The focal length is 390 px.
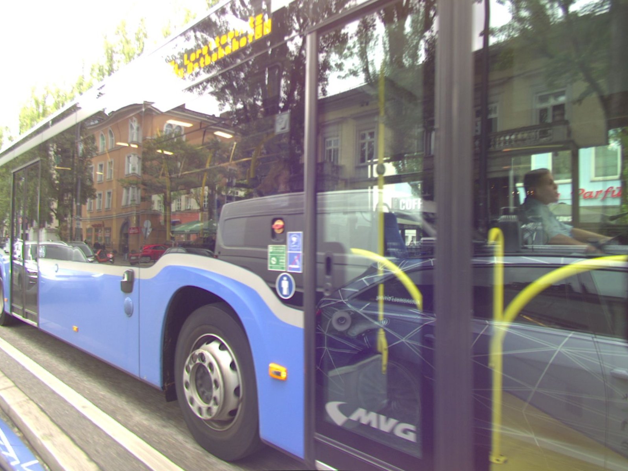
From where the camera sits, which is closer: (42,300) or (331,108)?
(331,108)

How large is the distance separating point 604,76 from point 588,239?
468 millimetres

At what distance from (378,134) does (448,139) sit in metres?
0.28

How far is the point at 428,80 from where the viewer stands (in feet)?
5.03

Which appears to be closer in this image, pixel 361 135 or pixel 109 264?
pixel 361 135

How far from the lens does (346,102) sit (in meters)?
1.55

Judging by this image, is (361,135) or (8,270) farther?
(8,270)

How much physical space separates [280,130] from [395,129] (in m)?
0.68

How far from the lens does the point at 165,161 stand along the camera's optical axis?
6.36 metres

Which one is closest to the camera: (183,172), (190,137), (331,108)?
(331,108)

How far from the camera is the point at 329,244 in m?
1.90

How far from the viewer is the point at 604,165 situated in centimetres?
109

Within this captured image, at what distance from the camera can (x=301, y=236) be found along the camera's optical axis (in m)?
1.94

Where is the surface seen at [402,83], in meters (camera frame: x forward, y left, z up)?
(1.52, -0.34, 0.58)

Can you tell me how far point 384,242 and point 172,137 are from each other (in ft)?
5.80

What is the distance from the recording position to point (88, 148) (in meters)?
3.76

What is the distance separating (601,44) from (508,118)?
217 cm

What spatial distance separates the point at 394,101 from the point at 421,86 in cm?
11

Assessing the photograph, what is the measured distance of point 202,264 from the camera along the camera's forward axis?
17.9ft

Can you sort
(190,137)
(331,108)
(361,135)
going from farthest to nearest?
(190,137), (331,108), (361,135)

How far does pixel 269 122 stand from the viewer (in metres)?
2.00

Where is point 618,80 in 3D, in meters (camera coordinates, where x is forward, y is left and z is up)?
(1.08, -0.83, 0.41)

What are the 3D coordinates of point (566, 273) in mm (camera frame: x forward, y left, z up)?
(1991, -1272, -184)
